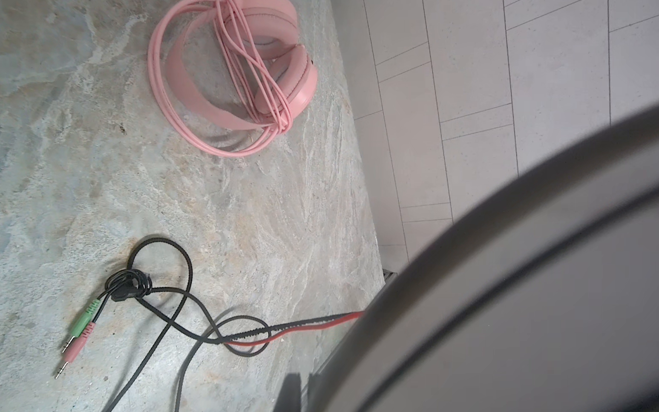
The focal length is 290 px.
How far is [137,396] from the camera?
271 millimetres

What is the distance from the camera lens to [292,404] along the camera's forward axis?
0.08 m

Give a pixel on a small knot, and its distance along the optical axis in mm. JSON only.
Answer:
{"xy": [128, 285], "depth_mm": 274}

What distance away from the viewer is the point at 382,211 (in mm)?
815

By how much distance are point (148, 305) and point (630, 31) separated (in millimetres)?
784

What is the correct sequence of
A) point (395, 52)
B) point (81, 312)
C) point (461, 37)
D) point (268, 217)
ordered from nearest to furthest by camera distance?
point (81, 312) → point (268, 217) → point (461, 37) → point (395, 52)

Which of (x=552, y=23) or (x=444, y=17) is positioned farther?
(x=444, y=17)

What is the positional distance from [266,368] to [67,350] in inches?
10.21

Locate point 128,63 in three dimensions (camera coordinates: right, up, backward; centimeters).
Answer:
(-22.0, 14.5, -30.1)

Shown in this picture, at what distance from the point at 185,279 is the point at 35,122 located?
0.20 meters

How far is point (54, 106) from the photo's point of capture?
0.798ft

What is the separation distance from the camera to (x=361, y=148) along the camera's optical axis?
31.44 inches

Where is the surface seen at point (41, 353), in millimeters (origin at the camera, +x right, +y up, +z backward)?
(-249, -118, -215)

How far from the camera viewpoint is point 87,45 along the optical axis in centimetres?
27.1

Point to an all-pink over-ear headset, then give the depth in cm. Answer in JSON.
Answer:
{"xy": [301, 79], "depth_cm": 39.6}

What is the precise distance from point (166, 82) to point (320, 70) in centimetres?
34.3

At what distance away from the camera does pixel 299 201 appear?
1.687ft

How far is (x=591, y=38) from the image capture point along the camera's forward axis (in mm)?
535

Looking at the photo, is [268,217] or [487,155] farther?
[487,155]
